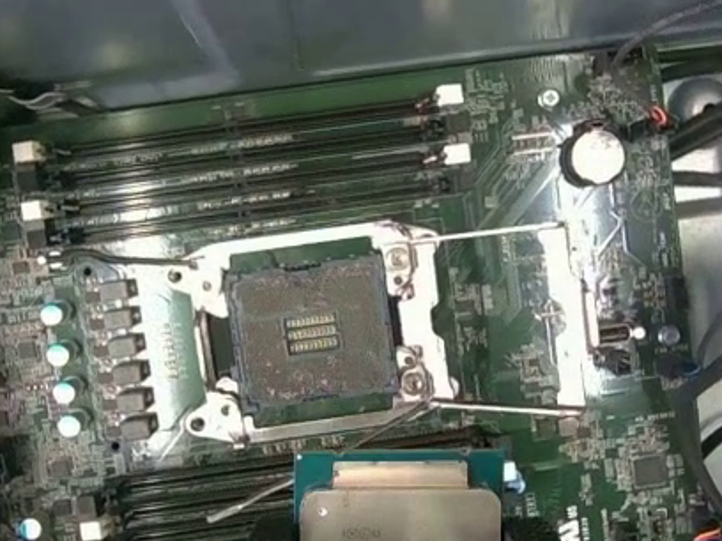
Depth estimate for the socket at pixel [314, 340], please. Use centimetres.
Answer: About 26.1 cm
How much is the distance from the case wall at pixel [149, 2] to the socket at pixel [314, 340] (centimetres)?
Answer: About 13.6 cm
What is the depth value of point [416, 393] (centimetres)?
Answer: About 26.1 cm
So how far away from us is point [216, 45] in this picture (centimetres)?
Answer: About 20.5 cm
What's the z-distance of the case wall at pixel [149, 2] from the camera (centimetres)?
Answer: About 16.3 cm
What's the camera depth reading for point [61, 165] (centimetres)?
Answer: About 25.4 cm
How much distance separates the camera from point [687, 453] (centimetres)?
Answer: About 26.4 cm
